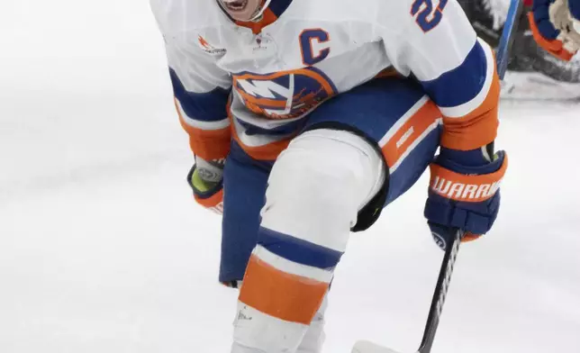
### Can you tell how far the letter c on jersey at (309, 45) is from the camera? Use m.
2.27 m

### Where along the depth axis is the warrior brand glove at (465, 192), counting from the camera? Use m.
2.52 m

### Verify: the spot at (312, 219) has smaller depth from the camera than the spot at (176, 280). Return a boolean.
true

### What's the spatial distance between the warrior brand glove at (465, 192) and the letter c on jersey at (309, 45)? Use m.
0.52 m

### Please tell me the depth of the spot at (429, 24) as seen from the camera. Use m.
2.25 m

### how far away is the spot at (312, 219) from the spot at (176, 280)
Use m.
1.34 m

